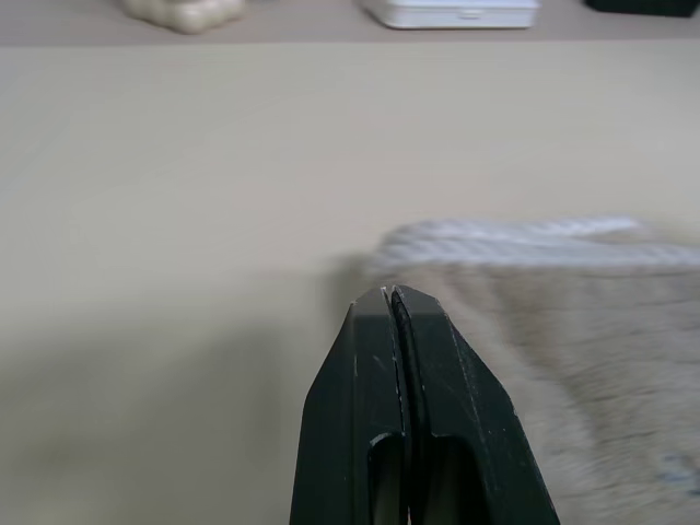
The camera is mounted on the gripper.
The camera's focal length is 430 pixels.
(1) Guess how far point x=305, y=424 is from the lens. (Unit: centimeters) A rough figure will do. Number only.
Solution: 6
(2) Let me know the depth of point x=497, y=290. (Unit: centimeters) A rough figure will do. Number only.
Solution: 13
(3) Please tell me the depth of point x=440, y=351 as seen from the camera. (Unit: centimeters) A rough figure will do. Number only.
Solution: 7
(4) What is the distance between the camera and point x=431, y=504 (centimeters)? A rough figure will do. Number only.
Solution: 6
